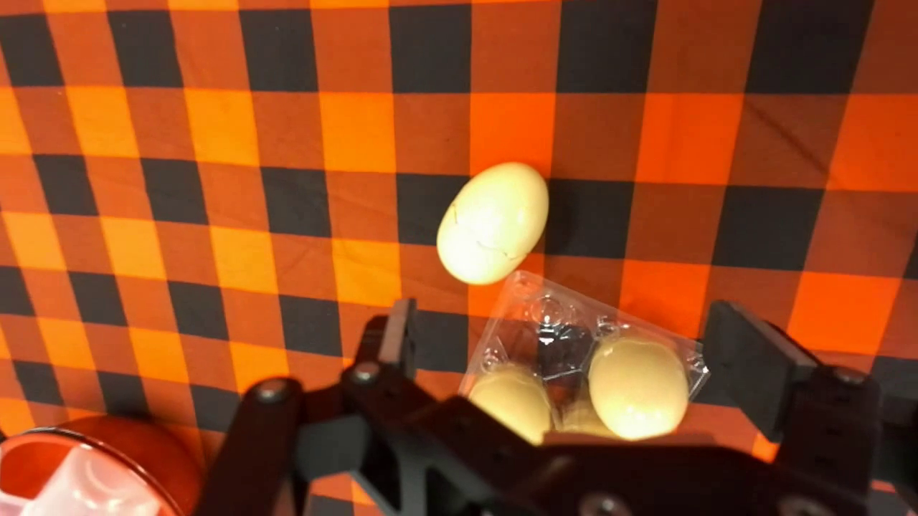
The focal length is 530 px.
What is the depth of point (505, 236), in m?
0.236
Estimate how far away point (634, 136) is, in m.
0.249
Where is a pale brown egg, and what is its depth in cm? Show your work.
Position in the image: (492, 223)
Edges: (454, 277), (532, 168)
Span in pixels = √((532 − 454)² + (277 − 168)²) = 134 px
Real span ≈ 6.2 cm
Depth = focal length × real span / span in pixels = 530 × 6.2 / 134 = 24.5 cm
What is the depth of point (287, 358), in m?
0.349
